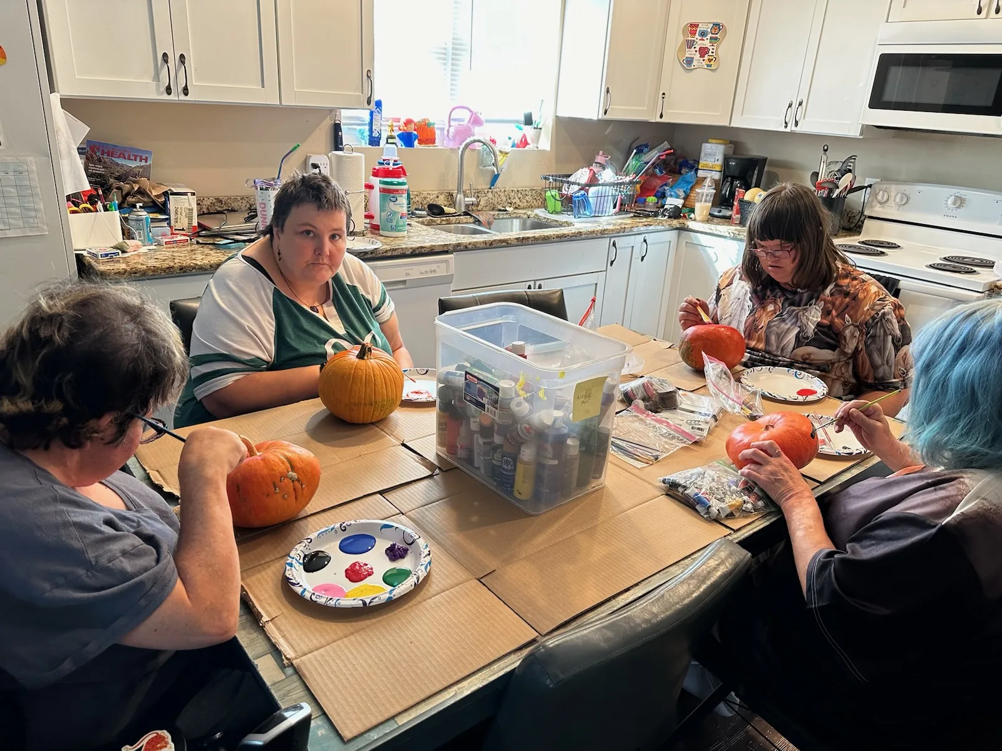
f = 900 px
(1) which is deeper the clear plastic storage bin at <525, 402> or the paper towel roll at <351, 181>
1. the paper towel roll
2. the clear plastic storage bin
Solution: 1
(2) How far is the painted pumpkin at <272, 483> from where the picture was taken?
1. 145 centimeters
2. 74 centimeters
Solution: 1
(3) Find which of the paintbrush at <861, 410> and the spot at pixel <66, 375> lies farther from the camera.
1. the paintbrush at <861, 410>
2. the spot at pixel <66, 375>
Solution: 1
(4) i need the depth for the spot at pixel <500, 64>
1. 250 centimeters
2. 419 centimeters
3. 704 centimeters
4. 149 centimeters
Solution: 2
(5) Say which is nearer to the lens: the spot at pixel <689, 361> or the spot at pixel <691, 266>.
1. the spot at pixel <689, 361>
2. the spot at pixel <691, 266>
Solution: 1
(6) Distance of the paintbrush at <861, 410> relative to the paper towel roll at <351, 181>?
1. 211 centimeters
2. 150 centimeters
Solution: 1
